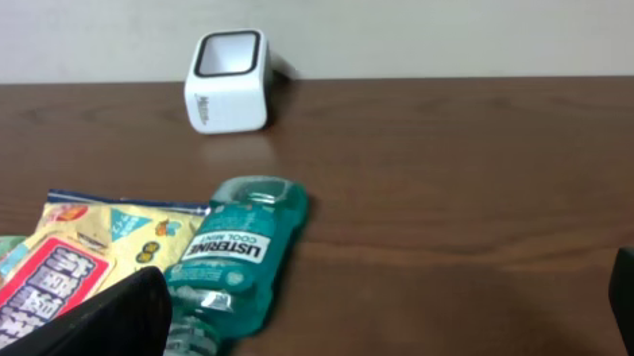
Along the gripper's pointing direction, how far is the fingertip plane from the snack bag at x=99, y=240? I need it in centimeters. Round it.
17 cm

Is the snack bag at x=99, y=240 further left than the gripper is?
yes

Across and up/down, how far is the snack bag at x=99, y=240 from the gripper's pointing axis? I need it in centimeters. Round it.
left 20 cm, down 12 cm

